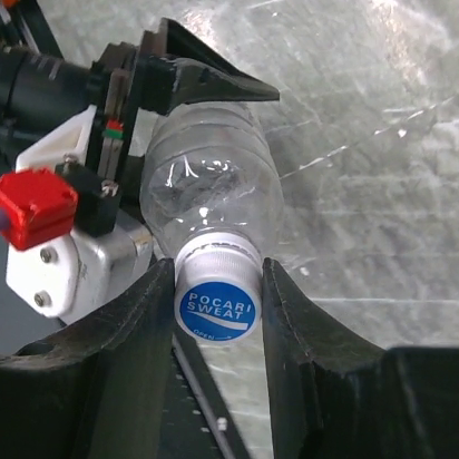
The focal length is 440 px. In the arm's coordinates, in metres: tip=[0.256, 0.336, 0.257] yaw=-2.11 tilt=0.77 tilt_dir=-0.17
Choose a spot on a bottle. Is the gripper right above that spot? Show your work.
Bottle: pixel (211, 189)
Where the gripper would land: (217, 270)
Gap right in the picture ≈ -0.014 m
Gap up in the picture ≈ 0.024 m
Picture right, in the arm's axes = (cos(yaw), sin(yaw)) = (cos(-2.11), sin(-2.11)) = (-0.513, -0.858)
Picture up, in the arm's axes = (-sin(yaw), cos(yaw)) = (0.858, -0.513)
Move = gap right × picture right + gap up × picture up = -0.014 × (-0.513, -0.858) + 0.024 × (0.858, -0.513) = (0.028, 0.000) m
Goal = tip + move = (0.256, 0.336) + (0.028, 0.000) = (0.284, 0.336) m
Distance to move = √(0.028² + 0.000²) = 0.028 m
Lined up (within 0.02 m)? 0.028 ≥ 0.02, so no
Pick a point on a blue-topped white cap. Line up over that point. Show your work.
Blue-topped white cap: pixel (218, 265)
Where the gripper would land: (217, 270)
Gap right in the picture ≈ 0.006 m
Gap up in the picture ≈ 0.006 m
Picture right, in the arm's axes = (cos(yaw), sin(yaw)) = (cos(-2.11), sin(-2.11)) = (-0.513, -0.858)
Picture up, in the arm's axes = (-sin(yaw), cos(yaw)) = (0.858, -0.513)
Move = gap right × picture right + gap up × picture up = 0.006 × (-0.513, -0.858) + 0.006 × (0.858, -0.513) = (0.002, -0.008) m
Goal = tip + move = (0.256, 0.336) + (0.002, -0.008) = (0.258, 0.328) m
Distance to move = √(0.002² + (-0.008)²) = 0.008 m
Lined up before the move (within 0.02 m)? 0.008 < 0.02, so yes
